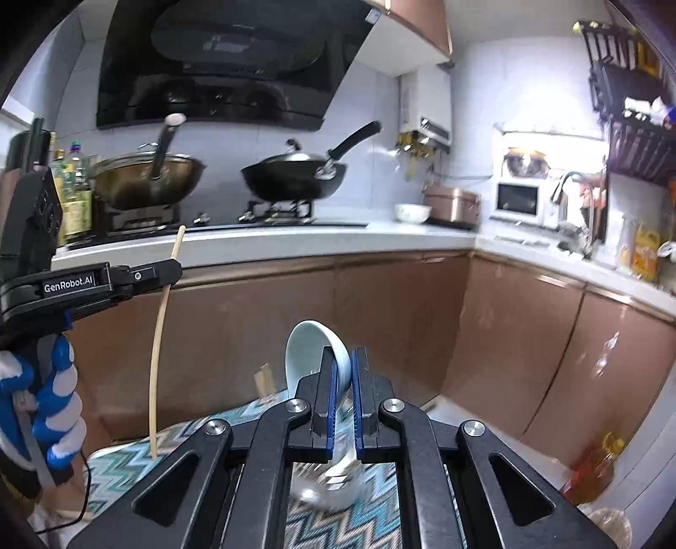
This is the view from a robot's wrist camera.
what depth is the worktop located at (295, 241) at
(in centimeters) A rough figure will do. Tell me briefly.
Estimated at 46 centimetres.

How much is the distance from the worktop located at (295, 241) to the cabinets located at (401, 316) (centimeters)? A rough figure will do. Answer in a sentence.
I'd say 39 centimetres.

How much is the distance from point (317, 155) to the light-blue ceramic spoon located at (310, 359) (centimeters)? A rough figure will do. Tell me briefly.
About 64 centimetres, straight-line.

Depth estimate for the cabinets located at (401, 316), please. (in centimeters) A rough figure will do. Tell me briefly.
About 72 centimetres.

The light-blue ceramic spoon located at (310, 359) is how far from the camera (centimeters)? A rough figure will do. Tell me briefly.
Approximately 14 centimetres.

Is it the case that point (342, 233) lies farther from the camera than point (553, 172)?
no

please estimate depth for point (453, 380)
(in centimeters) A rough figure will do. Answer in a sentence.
The camera is 101 centimetres from point (453, 380).

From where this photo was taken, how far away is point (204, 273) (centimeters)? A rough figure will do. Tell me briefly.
Maybe 38 centimetres.

